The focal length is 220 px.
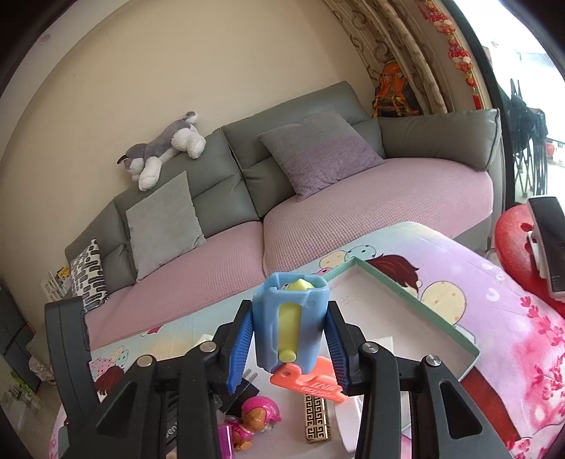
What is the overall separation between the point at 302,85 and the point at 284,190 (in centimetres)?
81.2

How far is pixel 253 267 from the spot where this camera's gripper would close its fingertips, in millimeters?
447

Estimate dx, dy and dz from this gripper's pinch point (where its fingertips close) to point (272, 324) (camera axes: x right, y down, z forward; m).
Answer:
(-0.008, 0.000, -0.028)

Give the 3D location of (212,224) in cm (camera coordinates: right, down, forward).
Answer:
(-33.5, -11.5, 94.2)

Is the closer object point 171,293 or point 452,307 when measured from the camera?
point 452,307

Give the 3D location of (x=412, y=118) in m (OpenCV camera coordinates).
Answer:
(0.618, -0.643, 0.787)

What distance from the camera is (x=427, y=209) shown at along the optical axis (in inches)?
18.18

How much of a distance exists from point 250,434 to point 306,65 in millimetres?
1662

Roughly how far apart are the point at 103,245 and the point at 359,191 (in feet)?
4.572

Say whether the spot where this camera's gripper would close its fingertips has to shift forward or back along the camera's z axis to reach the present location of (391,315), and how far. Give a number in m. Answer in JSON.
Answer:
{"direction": "forward", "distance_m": 0.106}

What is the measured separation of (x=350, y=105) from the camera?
963 mm

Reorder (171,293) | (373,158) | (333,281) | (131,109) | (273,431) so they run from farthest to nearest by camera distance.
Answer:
(131,109)
(373,158)
(171,293)
(333,281)
(273,431)

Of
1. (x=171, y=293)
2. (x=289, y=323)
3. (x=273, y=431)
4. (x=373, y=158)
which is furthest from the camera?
(x=373, y=158)

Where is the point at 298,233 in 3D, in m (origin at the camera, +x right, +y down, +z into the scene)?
(0.031, -0.040, 0.561)

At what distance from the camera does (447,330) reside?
162mm

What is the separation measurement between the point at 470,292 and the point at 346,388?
240 millimetres

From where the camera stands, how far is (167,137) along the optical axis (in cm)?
93.4

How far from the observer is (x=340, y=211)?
0.558 meters

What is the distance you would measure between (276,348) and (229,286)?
1.411 feet

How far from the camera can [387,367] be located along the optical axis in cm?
6.1

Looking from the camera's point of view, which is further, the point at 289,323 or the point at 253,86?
the point at 253,86

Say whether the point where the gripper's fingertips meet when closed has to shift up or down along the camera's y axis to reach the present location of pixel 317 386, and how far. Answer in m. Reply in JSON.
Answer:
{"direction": "down", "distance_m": 0.049}

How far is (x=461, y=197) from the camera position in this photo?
18.06 inches

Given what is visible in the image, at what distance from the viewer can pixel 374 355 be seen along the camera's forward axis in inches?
2.67

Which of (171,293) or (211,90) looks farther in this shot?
(211,90)

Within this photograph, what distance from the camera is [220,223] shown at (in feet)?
3.118

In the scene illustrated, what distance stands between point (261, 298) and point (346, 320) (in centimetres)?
19.7
